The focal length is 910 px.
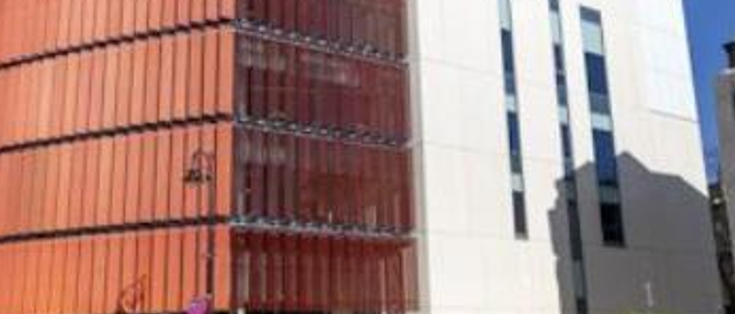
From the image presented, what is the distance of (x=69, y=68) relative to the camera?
4308 cm

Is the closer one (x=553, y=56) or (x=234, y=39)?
(x=234, y=39)

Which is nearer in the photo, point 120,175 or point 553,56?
point 120,175

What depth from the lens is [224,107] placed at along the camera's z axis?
39.4m

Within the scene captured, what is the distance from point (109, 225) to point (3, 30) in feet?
43.6

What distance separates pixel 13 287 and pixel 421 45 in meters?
22.0

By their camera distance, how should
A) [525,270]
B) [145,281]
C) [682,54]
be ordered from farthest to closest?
[682,54] > [525,270] > [145,281]

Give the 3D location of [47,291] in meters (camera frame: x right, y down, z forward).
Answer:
(-14.04, 5.89, 40.07)

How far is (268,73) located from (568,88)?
18343 mm

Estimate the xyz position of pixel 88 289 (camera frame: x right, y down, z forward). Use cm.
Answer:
(-1201, 567, 3924)

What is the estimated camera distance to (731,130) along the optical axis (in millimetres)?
39506

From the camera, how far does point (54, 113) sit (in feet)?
140

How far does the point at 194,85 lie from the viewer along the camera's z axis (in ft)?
131

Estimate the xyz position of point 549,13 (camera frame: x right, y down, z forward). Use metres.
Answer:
(10.12, -8.05, 51.15)

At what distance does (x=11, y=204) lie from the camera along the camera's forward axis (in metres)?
42.3

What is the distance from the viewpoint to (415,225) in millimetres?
42538

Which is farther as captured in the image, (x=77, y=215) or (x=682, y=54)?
(x=682, y=54)

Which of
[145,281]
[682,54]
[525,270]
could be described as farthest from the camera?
[682,54]

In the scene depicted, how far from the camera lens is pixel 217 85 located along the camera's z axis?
39.7 m

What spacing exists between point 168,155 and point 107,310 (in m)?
7.01

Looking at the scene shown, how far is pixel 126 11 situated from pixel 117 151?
6865mm

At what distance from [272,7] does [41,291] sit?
1634cm

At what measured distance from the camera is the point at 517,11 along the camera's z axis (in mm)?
49100
